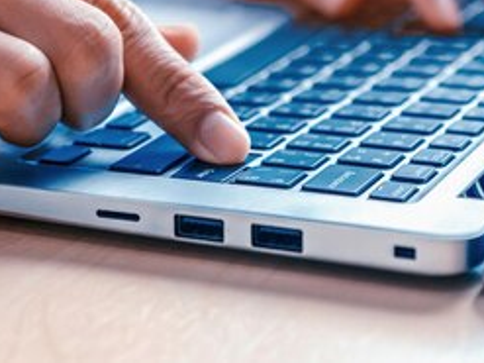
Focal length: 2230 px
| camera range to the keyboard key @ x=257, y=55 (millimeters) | 745 |
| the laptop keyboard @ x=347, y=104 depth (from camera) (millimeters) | 666 |
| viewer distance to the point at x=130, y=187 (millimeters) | 603 |
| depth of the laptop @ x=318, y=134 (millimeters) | 634 |
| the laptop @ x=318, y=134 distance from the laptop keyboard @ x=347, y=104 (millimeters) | 35 |
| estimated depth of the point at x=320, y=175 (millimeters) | 596 |
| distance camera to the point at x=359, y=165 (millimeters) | 604 |
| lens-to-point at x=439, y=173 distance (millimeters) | 594 |
